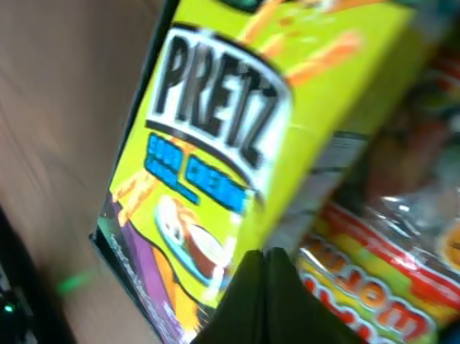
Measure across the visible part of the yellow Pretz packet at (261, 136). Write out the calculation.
Physical size ≈ 7.4 cm
Edges: (155, 68), (335, 184)
Apparent size = sqrt((335 - 155)^2 + (184 - 68)^2) = 214 px
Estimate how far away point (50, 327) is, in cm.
41.5
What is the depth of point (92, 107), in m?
0.315
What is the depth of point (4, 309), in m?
0.417
